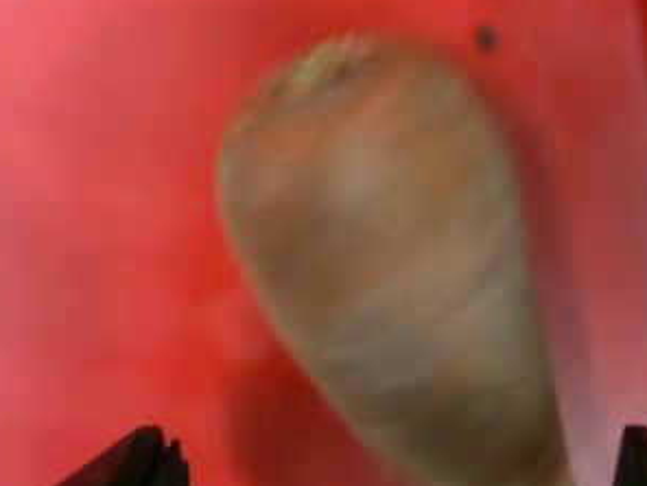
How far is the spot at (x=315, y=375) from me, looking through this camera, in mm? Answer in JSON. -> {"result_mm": 102}
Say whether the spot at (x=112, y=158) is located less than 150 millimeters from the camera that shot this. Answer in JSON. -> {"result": true}
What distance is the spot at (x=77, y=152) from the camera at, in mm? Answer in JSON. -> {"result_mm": 103}
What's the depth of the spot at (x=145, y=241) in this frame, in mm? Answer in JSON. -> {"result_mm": 108}
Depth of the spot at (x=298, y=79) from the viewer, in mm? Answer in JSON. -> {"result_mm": 96}
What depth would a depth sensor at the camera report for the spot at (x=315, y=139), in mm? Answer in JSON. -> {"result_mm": 87}
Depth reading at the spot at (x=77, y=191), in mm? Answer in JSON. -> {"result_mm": 105}
